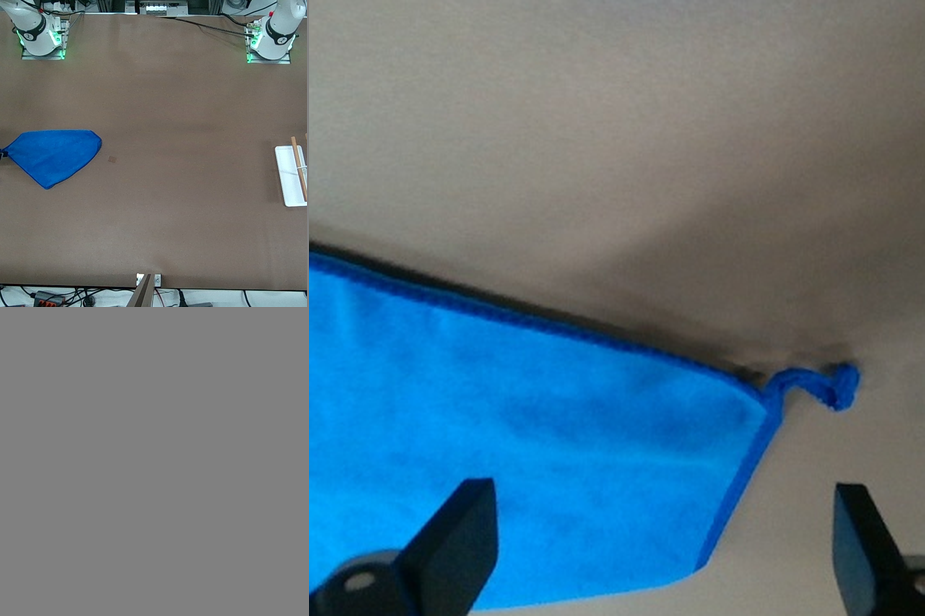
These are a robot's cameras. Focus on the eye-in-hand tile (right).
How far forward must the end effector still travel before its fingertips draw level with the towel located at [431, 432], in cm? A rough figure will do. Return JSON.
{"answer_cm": 7}
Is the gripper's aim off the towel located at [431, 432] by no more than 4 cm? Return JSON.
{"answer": false}
